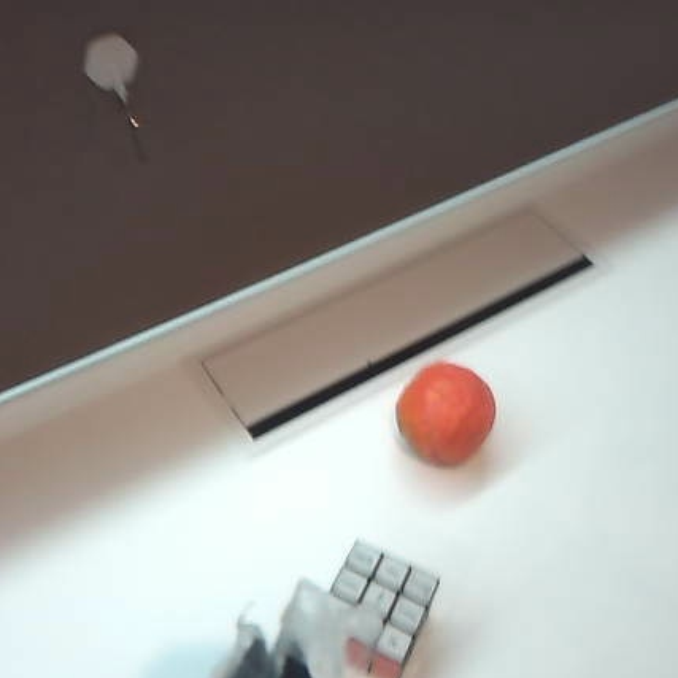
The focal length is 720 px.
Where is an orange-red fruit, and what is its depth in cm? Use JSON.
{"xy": [443, 413], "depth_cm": 50.0}
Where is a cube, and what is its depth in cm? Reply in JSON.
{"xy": [385, 610], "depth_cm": 42.2}
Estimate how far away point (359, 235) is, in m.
0.66
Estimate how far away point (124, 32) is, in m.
0.40
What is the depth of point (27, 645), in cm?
46.1
